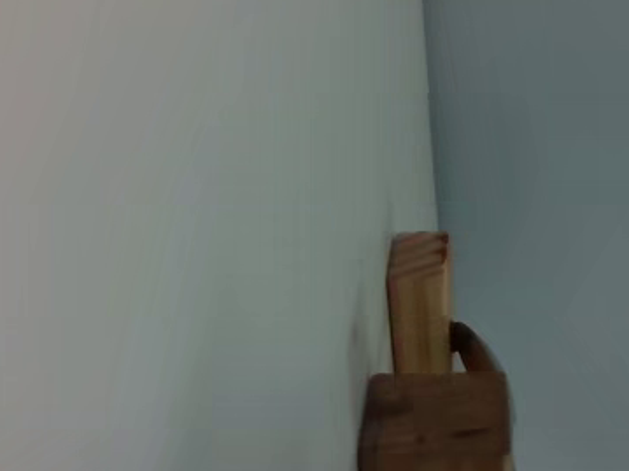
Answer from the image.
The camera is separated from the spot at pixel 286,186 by 151 mm.
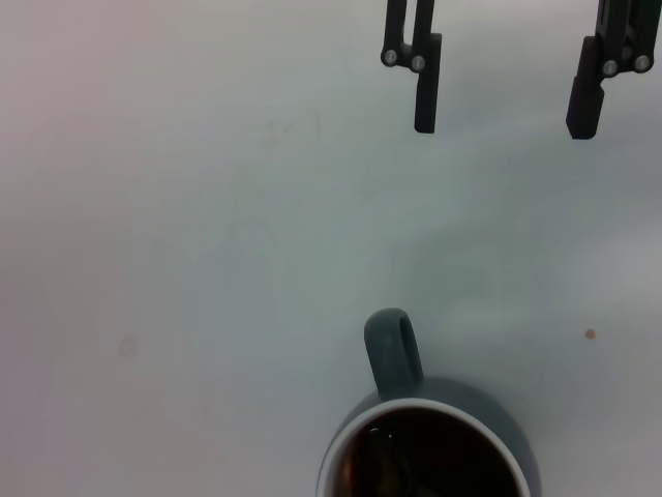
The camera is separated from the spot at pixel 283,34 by 366 mm.
